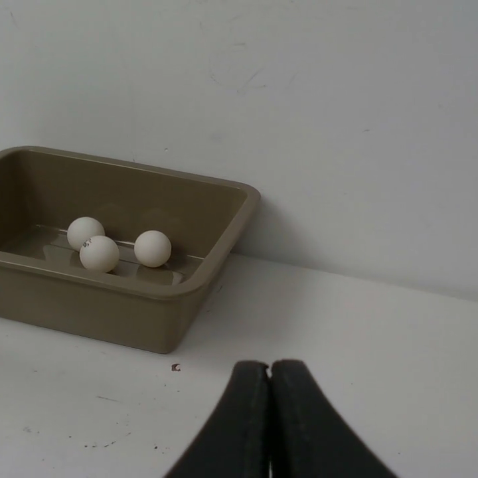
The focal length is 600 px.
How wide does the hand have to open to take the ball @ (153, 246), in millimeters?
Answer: 39
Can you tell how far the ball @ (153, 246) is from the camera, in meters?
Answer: 0.647
